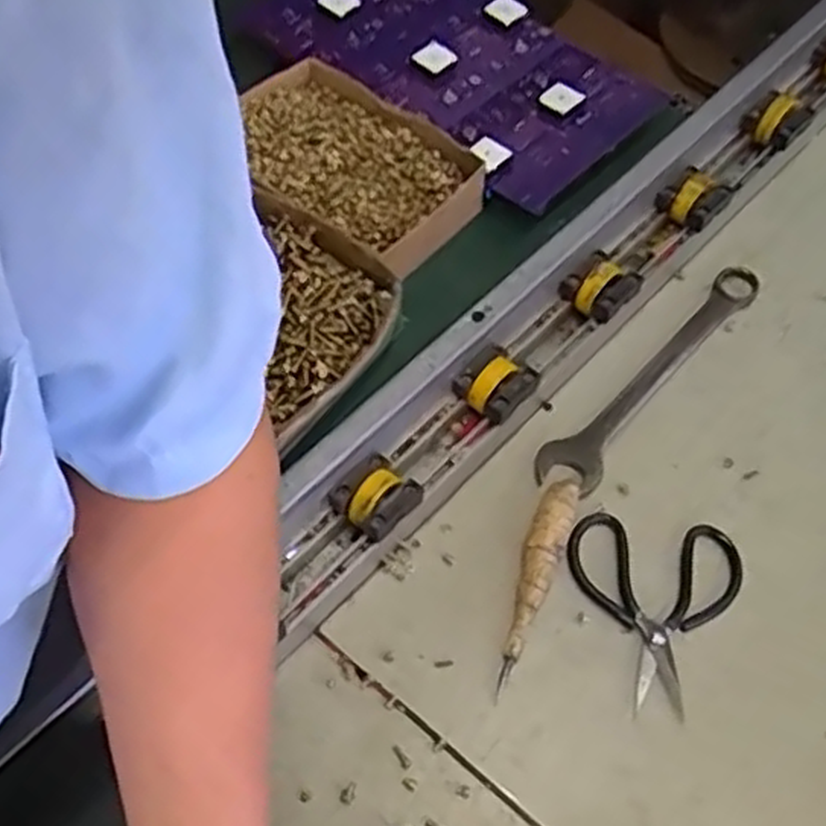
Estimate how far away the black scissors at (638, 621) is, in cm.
66.0
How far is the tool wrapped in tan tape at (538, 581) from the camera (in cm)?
65.7
